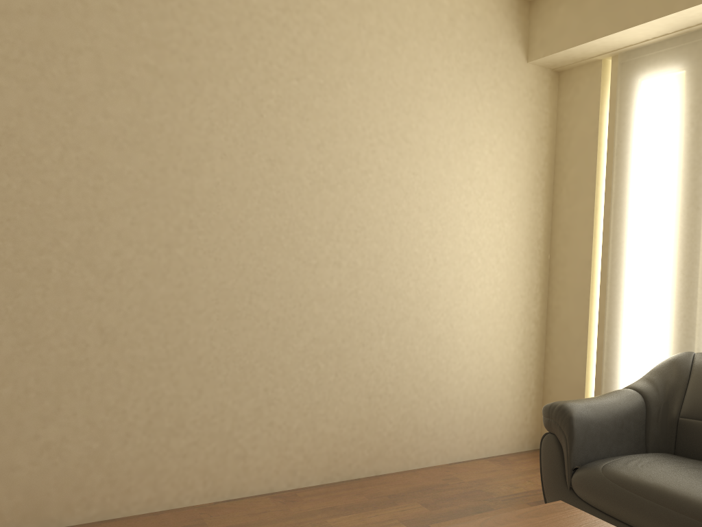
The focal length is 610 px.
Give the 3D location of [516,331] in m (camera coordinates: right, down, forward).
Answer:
(1.11, 0.45, 4.06)

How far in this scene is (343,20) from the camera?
11.0ft

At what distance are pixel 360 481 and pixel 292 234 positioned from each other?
1.45 m

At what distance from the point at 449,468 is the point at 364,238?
1.52 metres

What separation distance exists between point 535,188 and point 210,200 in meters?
2.24

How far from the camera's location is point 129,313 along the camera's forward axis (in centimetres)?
285

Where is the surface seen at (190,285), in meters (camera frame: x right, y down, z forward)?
(-0.79, 0.11, 2.98)

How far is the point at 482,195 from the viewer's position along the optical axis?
3.88m

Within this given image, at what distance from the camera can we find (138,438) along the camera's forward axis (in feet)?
9.47

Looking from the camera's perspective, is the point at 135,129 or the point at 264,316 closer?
the point at 135,129

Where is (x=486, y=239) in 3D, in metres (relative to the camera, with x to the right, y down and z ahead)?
(0.87, -0.16, 3.91)

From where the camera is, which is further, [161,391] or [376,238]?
[376,238]

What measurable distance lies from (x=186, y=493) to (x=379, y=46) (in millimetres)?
2605

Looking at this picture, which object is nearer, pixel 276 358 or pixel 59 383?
pixel 59 383

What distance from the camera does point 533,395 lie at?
164 inches

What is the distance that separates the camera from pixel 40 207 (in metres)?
2.65

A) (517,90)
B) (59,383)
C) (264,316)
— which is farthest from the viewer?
(517,90)

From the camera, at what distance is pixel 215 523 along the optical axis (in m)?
2.85

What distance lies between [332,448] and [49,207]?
1918 mm

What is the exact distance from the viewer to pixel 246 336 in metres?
3.13

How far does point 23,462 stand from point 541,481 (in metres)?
2.34

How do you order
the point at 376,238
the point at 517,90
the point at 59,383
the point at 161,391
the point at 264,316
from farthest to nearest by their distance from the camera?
the point at 517,90 > the point at 376,238 > the point at 264,316 > the point at 161,391 > the point at 59,383

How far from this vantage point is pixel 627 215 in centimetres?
365
